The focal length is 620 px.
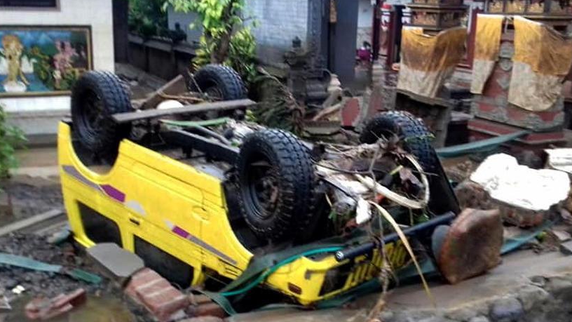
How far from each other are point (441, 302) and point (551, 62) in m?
5.07

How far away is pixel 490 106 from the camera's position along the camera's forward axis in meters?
9.02

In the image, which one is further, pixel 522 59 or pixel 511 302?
pixel 522 59

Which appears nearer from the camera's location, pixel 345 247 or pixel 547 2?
pixel 345 247

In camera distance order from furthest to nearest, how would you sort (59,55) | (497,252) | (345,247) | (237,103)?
(59,55), (237,103), (497,252), (345,247)

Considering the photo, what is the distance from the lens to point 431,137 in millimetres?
4735

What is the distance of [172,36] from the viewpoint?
55.5 ft

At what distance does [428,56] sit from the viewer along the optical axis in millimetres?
10319

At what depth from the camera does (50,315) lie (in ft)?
14.6

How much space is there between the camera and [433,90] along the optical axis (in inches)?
408

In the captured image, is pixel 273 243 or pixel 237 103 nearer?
pixel 273 243

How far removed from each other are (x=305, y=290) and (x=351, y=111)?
6.09m

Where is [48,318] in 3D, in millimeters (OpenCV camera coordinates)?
(-1698, 1129, 4418)

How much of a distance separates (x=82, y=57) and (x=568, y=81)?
29.3 feet

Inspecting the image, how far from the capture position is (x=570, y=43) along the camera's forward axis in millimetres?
8280

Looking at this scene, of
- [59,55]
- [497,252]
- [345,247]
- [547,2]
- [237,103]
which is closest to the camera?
[345,247]

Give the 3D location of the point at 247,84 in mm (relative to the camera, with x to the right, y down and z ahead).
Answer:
(-745, -1489, 12058)

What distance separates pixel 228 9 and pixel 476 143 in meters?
5.13

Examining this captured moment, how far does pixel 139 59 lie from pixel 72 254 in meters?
13.4

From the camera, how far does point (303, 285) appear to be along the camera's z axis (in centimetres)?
385

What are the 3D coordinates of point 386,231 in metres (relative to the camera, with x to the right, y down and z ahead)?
(0.69, 0.48, 4.25)

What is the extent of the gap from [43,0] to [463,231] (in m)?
7.79

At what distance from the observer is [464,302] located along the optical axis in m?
4.37
